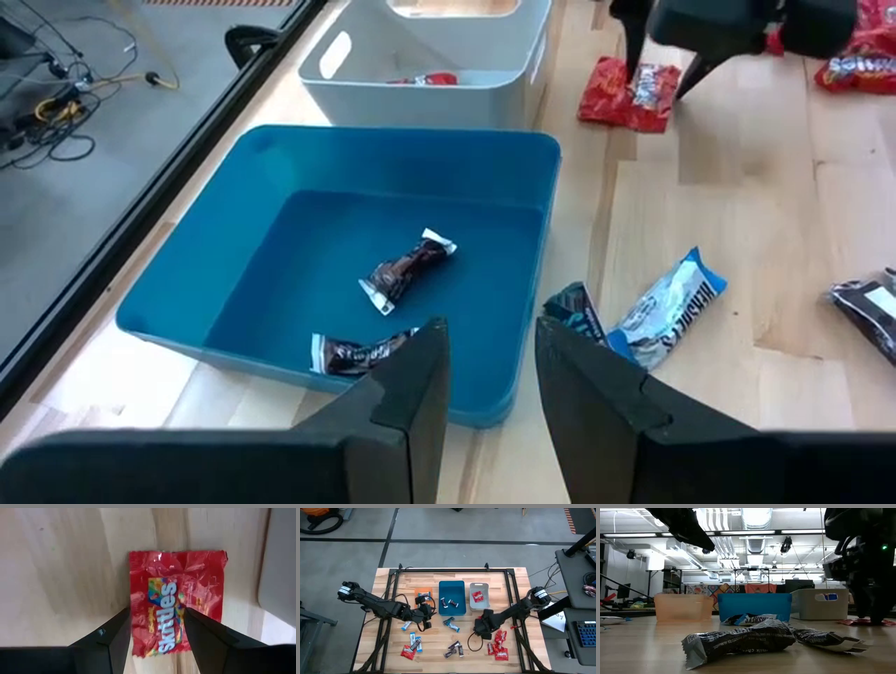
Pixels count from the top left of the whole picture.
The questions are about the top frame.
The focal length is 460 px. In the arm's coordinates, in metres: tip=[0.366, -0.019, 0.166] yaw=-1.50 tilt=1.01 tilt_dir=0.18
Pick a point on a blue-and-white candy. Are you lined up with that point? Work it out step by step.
Blue-and-white candy: at (658, 308)
Spot straight below the gripper: (523, 483)
Error right in the image ≈ 0.089 m
Error up in the image ≈ 0.088 m
Image right, in the arm's axes = (cos(yaw), sin(yaw)) = (cos(-1.50), sin(-1.50)) = (0.071, -0.997)
Image up, in the arm's axes = (-sin(yaw), cos(yaw)) = (0.997, 0.071)
Move = error right * image right + error up * image up = 0.089 * (0.071, -0.997) + 0.088 * (0.997, 0.071) = (0.094, -0.082) m
Target = tip + move = (0.366, -0.019) + (0.094, -0.082) = (0.460, -0.101) m
Distance to move = sqrt(0.094^2 + (-0.082)^2) = 0.125 m
Lined up (within 0.02 m)? 0.125 >= 0.02, so no
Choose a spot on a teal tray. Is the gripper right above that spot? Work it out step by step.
Teal tray: at (338, 266)
Spot straight below the gripper: (523, 483)
Error right in the image ≈ -0.128 m
Error up in the image ≈ 0.156 m
Image right, in the arm's axes = (cos(yaw), sin(yaw)) = (cos(-1.50), sin(-1.50)) = (0.071, -0.997)
Image up, in the arm's axes = (-sin(yaw), cos(yaw)) = (0.997, 0.071)
Move = error right * image right + error up * image up = -0.128 * (0.071, -0.997) + 0.156 * (0.997, 0.071) = (0.146, 0.139) m
Target = tip + move = (0.366, -0.019) + (0.146, 0.139) = (0.512, 0.120) m
Distance to move = sqrt(0.146^2 + 0.139^2) = 0.202 m
Lined up (within 0.02 m)? 0.202 >= 0.02, so no
